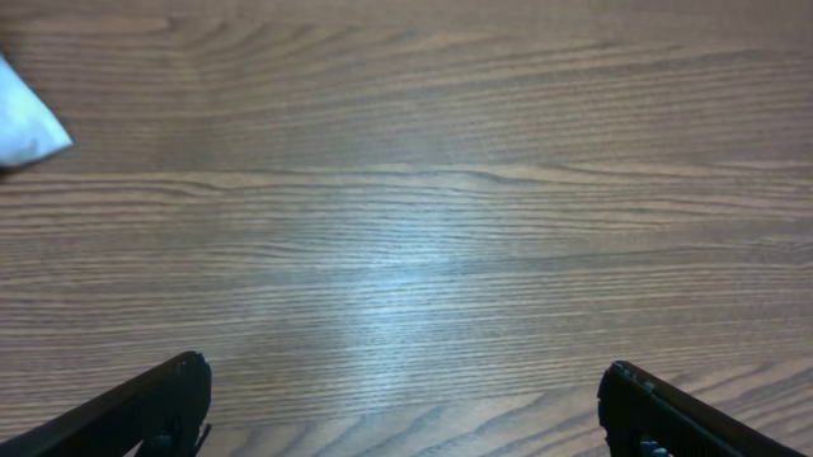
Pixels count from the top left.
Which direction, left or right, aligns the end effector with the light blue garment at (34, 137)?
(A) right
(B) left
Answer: (B)
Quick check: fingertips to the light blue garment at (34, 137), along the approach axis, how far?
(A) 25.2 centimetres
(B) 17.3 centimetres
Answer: (B)
